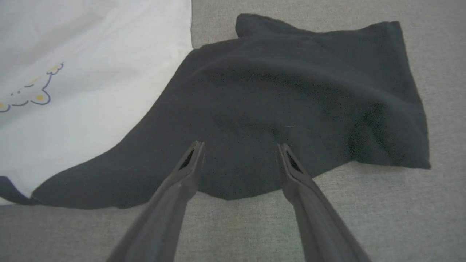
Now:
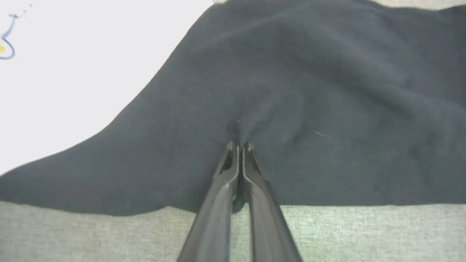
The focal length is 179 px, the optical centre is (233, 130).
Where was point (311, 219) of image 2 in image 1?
[275, 203]
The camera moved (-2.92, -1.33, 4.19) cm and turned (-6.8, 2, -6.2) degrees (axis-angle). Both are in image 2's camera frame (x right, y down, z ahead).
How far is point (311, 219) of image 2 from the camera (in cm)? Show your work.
Match in image 1: (275, 203)
Lens distortion: small
Corrected for the turn = (275, 203) rotated by (6.8, -2, 6.2) degrees = (260, 182)
Disparity in x = 260 − 311 = -51 px
Pixels from centre = 260 − 233 = 27 px
Depth = (focal length × move right − pixels from centre × move ahead) / disparity = (179 × (-2.92) − 27 × 4.19) / (-51) = (-522.68 − 113.13) / (-51) = -635.81 / (-51) = 12.5 cm
